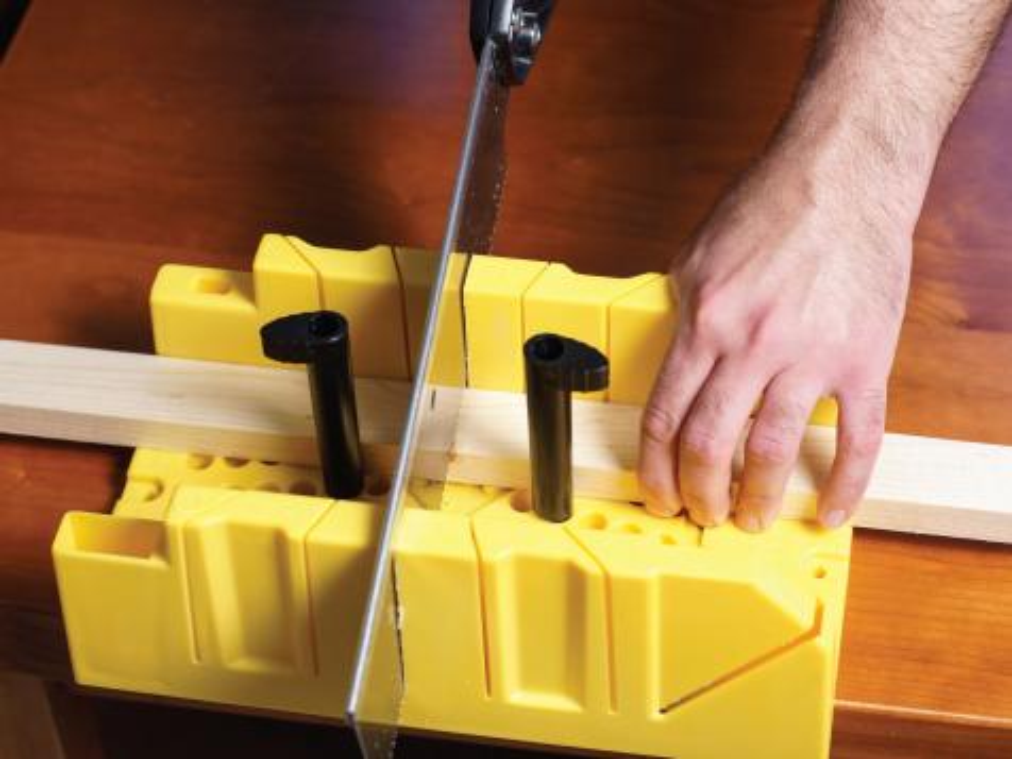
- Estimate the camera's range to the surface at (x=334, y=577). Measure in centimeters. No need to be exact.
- The depth is 115 cm.
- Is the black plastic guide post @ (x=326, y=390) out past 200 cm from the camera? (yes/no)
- No.
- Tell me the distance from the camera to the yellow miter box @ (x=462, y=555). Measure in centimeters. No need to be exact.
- It's 113 cm away.
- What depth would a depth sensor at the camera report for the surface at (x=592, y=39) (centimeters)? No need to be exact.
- Roughly 151 cm.
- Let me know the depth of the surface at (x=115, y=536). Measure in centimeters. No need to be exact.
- About 117 cm from the camera.
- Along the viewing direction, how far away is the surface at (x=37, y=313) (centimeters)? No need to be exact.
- That's 136 cm.
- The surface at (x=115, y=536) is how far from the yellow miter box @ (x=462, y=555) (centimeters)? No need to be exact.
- Best guess: 17 cm.
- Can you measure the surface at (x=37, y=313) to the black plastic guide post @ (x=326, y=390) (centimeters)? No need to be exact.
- Around 27 cm.
